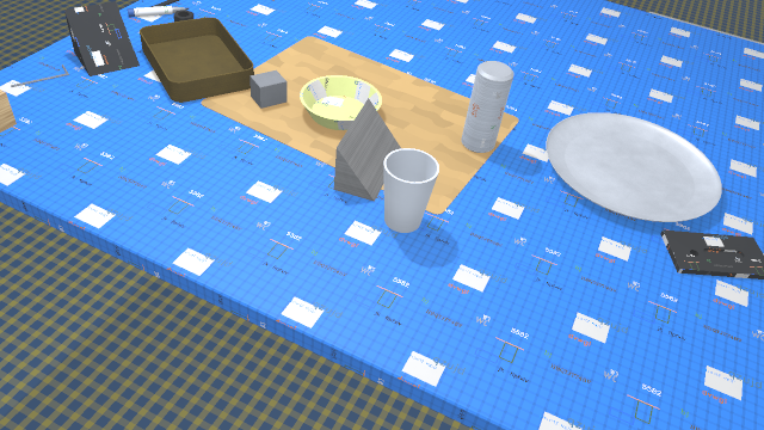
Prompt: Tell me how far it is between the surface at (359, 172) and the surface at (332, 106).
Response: 208 millimeters

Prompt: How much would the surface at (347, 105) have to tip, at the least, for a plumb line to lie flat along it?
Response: 90 degrees

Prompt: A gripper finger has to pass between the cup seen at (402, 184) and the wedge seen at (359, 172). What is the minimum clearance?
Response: 25 millimeters

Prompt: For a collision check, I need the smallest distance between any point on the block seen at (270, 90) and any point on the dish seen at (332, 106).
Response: 24 millimeters

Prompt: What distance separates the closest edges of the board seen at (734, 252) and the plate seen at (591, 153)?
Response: 11 millimeters

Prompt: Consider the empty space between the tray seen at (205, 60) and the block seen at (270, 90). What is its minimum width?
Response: 23 millimeters

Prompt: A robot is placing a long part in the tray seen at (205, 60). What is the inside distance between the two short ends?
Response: 189 millimeters

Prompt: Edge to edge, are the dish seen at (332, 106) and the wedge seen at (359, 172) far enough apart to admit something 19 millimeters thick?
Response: No

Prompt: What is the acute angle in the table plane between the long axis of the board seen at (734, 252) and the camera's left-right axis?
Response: 1 degree

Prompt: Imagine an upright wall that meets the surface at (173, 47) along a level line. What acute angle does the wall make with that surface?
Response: 89 degrees

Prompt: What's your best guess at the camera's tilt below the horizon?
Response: 42 degrees

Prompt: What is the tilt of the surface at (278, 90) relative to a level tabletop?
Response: 89 degrees

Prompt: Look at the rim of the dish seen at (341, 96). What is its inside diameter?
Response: 120 millimeters

